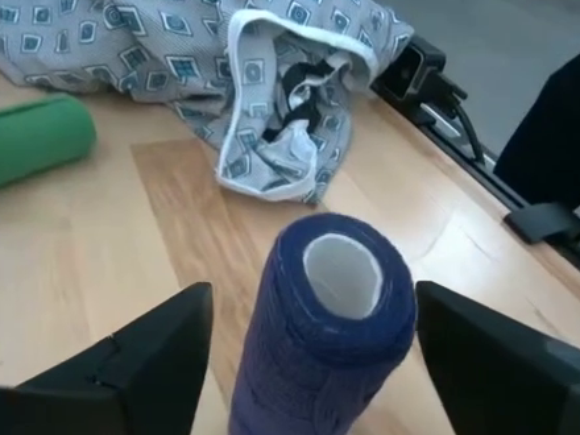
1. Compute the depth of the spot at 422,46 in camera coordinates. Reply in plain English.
That's 358 mm.
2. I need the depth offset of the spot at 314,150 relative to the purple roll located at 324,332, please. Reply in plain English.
I'd say 192 mm.
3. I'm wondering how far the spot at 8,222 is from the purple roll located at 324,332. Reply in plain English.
208 mm
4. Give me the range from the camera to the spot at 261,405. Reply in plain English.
That's 113 mm.
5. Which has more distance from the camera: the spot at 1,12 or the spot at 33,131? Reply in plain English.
The more distant is the spot at 1,12.
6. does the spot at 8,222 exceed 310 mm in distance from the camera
No.
